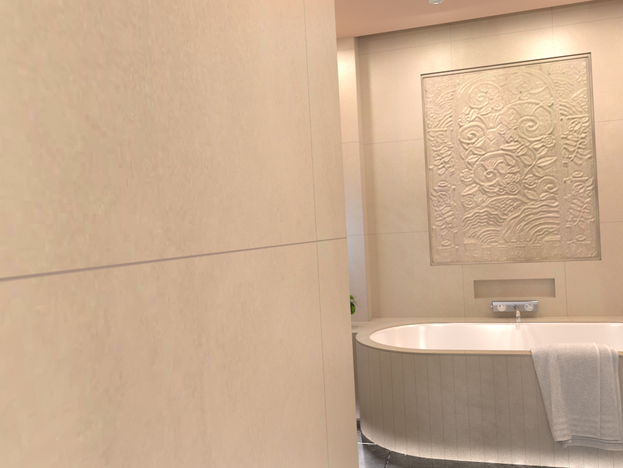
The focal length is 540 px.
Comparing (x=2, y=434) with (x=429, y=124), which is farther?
(x=429, y=124)

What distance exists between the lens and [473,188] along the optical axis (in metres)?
3.68

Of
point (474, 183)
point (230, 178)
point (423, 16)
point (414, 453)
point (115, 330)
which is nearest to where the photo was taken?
point (115, 330)

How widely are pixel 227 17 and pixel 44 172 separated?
294mm

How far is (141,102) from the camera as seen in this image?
0.37 m

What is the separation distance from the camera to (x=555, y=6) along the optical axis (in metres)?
3.49

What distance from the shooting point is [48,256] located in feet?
0.91

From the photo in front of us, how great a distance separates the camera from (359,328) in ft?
11.5

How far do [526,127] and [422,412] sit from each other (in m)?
2.01

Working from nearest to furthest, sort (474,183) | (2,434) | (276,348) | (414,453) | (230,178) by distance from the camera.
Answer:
(2,434) < (230,178) < (276,348) < (414,453) < (474,183)

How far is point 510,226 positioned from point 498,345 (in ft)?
2.61

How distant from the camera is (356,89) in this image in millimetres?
3712

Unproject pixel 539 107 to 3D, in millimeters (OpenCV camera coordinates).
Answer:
(1504, -831, 3553)

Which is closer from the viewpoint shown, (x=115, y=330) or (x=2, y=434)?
(x=2, y=434)

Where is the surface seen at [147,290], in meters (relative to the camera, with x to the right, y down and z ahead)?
(-0.11, 0.04, 0.36)

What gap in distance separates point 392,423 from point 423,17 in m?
2.46

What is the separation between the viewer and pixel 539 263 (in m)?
3.55

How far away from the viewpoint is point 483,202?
3665 mm

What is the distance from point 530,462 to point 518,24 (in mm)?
2672

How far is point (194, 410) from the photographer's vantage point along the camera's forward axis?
16.3 inches

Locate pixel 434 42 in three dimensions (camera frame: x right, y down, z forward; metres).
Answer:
(0.85, -1.31, 3.71)

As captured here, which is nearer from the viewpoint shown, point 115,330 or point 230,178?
point 115,330

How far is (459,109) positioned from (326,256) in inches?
125
